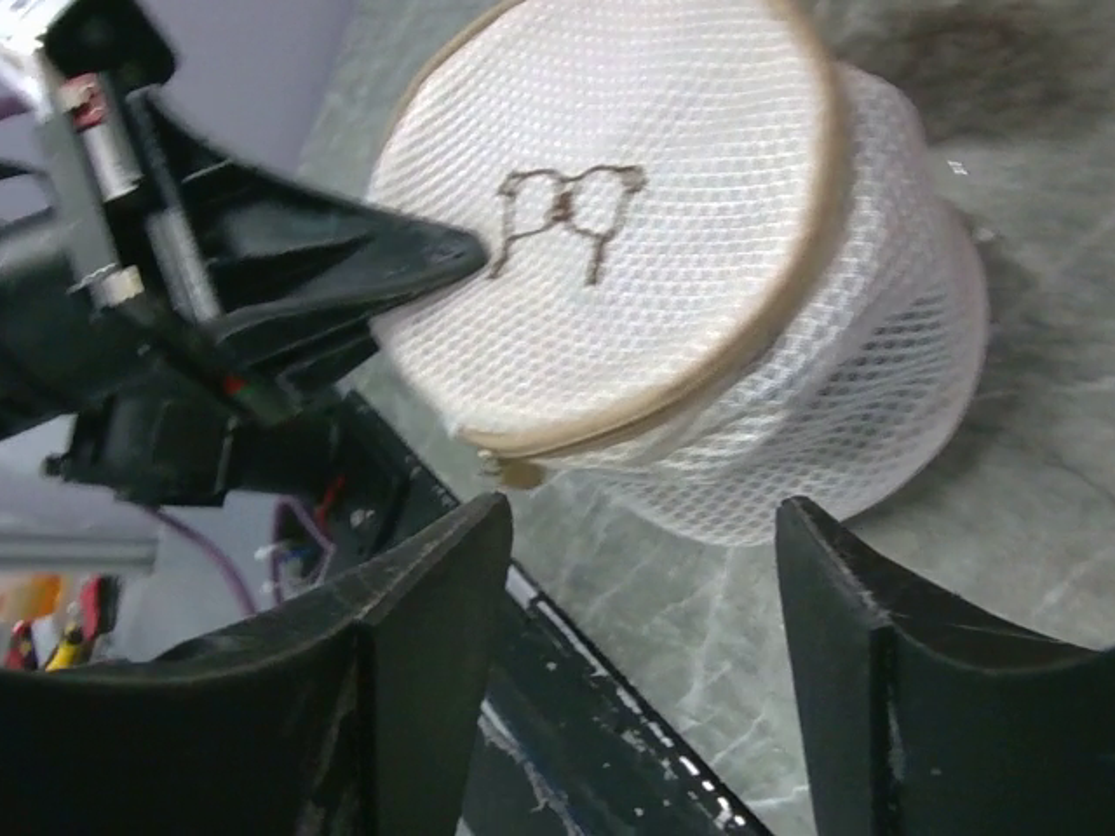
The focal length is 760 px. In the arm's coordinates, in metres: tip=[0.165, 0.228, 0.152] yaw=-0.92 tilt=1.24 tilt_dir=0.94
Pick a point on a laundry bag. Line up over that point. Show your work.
Laundry bag: at (706, 343)
Going straight down, the gripper lands at: (934, 554)
Gap right in the image ≈ -0.006 m
Gap up in the image ≈ 0.043 m
Image right, in the arm's axes = (cos(yaw), sin(yaw)) = (cos(-0.92), sin(-0.92)) = (0.606, -0.796)
Image up, in the arm's axes = (-sin(yaw), cos(yaw)) = (0.796, 0.606)
Move = gap right × image right + gap up × image up = -0.006 × (0.606, -0.796) + 0.043 × (0.796, 0.606) = (0.031, 0.031) m
Goal = tip + move = (0.165, 0.228) + (0.031, 0.031) = (0.196, 0.259) m
Length of the move = √(0.031² + 0.031²) = 0.044 m
Lined up already (within 0.02 m)? 0.044 ≥ 0.02, so no
